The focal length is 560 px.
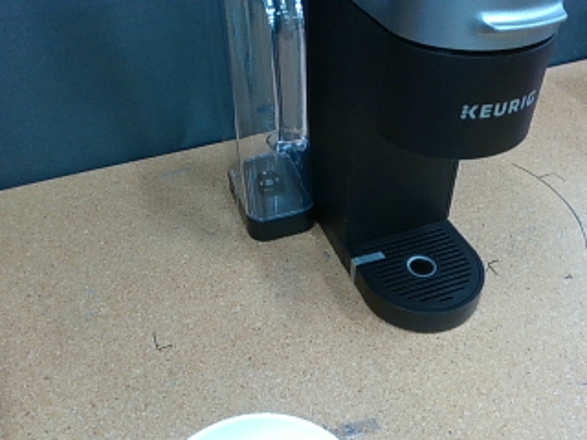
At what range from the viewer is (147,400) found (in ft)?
1.549

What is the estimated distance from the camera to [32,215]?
0.654 m

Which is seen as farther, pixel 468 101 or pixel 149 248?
pixel 149 248

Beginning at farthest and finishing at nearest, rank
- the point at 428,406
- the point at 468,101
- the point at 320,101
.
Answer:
the point at 320,101 → the point at 428,406 → the point at 468,101

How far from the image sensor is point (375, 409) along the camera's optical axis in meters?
0.462

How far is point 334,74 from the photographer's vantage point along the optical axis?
46.8 cm

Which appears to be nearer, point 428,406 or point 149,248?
point 428,406

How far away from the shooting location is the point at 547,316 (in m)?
0.532

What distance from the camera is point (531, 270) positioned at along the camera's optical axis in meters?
0.576

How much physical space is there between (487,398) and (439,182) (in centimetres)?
20.2

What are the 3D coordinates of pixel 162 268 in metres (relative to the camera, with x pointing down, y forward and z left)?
(0.051, 0.587, 0.146)

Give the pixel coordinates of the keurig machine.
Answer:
(408, 147)

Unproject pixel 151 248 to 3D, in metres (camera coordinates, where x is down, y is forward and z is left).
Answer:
(0.031, 0.609, 0.164)

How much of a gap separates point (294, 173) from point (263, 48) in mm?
161

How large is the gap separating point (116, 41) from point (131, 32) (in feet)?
0.066

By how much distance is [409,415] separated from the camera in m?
0.458

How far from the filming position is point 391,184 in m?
0.527

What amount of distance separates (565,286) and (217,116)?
467mm
